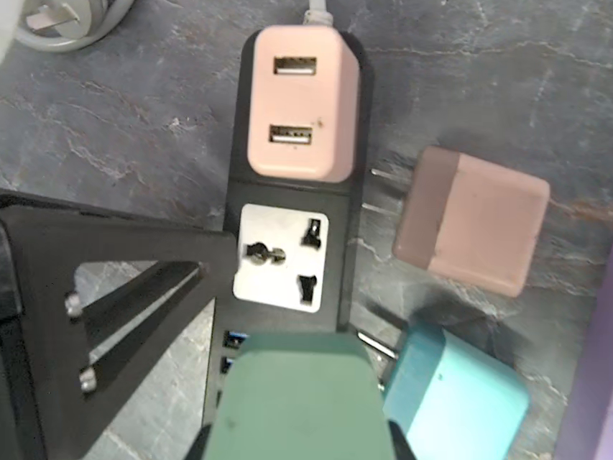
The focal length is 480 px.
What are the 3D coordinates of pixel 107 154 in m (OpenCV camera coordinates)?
(-0.098, -0.035, 0.232)

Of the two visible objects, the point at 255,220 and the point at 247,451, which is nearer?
the point at 247,451

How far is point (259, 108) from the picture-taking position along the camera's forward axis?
135mm

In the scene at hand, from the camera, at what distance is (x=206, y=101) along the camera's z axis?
0.22 meters

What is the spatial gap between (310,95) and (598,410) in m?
0.14

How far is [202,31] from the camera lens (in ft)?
0.71

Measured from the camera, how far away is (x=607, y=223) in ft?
0.61

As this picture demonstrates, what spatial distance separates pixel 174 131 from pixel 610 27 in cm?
18.6

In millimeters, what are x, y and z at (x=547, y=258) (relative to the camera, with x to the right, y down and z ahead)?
(93, 9, 193)

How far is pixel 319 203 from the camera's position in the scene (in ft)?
0.59

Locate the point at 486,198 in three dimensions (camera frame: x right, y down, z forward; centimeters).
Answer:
(6.3, -1.1, 17.1)

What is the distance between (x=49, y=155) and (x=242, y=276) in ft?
0.42

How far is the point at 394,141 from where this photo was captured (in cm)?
20.2

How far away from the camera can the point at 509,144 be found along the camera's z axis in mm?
193

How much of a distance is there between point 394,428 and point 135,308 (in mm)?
124

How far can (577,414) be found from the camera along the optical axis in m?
0.19

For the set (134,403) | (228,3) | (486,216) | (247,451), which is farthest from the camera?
(134,403)

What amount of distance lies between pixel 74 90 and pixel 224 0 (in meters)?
0.09

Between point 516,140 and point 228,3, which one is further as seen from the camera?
point 228,3

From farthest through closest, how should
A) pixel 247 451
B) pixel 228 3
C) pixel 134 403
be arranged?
pixel 134 403 > pixel 228 3 > pixel 247 451

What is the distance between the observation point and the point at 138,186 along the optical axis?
0.753ft

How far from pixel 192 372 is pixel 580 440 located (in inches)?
6.09

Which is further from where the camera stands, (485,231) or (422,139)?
(422,139)
